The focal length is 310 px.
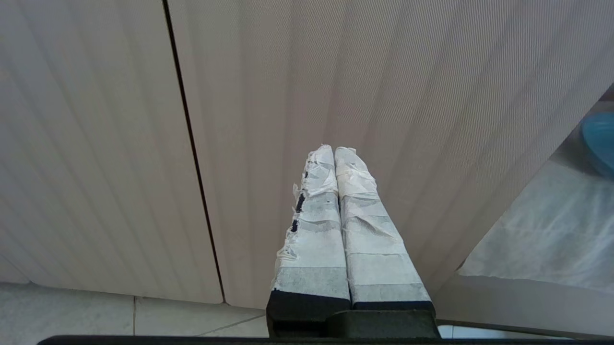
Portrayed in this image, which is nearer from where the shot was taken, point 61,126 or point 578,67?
point 578,67

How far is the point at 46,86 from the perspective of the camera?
33.1 cm

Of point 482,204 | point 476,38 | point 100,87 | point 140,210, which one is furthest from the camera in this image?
point 140,210

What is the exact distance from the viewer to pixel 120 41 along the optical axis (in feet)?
0.96

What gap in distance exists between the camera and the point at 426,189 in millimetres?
398

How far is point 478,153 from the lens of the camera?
354 mm

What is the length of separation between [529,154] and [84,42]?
0.48 m

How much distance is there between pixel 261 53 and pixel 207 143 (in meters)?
0.13

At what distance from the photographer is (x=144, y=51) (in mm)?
297

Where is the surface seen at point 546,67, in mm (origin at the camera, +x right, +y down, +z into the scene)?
(215, -98, 284)

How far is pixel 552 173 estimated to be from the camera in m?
0.44

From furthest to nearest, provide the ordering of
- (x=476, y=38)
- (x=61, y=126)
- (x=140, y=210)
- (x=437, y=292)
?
(x=437, y=292) > (x=140, y=210) > (x=61, y=126) > (x=476, y=38)

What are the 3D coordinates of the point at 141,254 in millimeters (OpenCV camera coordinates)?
(-297, 142, 550)

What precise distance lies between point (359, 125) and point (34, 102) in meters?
0.36

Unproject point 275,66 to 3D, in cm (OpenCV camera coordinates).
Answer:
(-3.2, -10.4, 30.0)

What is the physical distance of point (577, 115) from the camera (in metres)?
0.32

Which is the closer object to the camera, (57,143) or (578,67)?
(578,67)

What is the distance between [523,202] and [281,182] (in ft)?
1.12

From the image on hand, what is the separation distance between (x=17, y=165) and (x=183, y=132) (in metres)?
0.26

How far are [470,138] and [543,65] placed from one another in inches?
3.55

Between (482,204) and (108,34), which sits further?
(482,204)

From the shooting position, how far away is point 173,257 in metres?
0.55

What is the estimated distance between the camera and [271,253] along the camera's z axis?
1.702 ft
